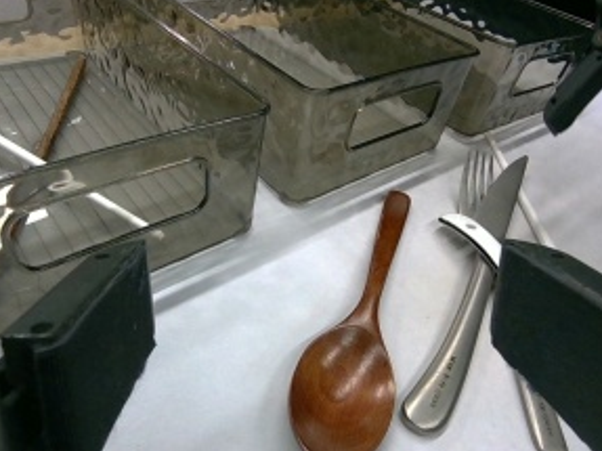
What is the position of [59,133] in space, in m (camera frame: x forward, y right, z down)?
(0.294, -0.159, -0.061)

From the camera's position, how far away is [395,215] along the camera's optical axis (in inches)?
10.82

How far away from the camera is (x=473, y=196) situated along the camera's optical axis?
0.308 m

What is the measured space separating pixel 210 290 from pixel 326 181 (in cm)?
10.3

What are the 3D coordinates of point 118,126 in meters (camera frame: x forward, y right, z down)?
(0.310, -0.126, -0.068)

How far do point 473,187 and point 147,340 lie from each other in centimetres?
27.3

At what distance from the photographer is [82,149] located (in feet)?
0.934

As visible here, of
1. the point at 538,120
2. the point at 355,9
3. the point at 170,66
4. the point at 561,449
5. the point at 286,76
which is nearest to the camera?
the point at 561,449

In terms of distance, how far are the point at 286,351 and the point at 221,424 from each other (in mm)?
44

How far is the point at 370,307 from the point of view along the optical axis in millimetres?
216

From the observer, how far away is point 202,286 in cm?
22.2

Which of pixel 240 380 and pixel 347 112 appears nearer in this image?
pixel 240 380

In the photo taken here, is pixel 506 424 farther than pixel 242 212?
No

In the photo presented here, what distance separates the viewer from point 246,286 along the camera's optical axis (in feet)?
0.744

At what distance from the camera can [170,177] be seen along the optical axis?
0.278m

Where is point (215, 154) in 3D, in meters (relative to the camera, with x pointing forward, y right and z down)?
(0.201, -0.038, -0.031)

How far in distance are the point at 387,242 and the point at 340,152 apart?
0.060 metres

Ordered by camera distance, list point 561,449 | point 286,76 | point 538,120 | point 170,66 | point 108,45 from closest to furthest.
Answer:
point 561,449, point 286,76, point 170,66, point 108,45, point 538,120

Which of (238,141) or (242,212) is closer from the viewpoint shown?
(238,141)

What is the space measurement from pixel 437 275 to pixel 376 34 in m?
0.219

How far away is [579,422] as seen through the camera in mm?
76

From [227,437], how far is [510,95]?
333 mm

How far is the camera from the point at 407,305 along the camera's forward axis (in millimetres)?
235
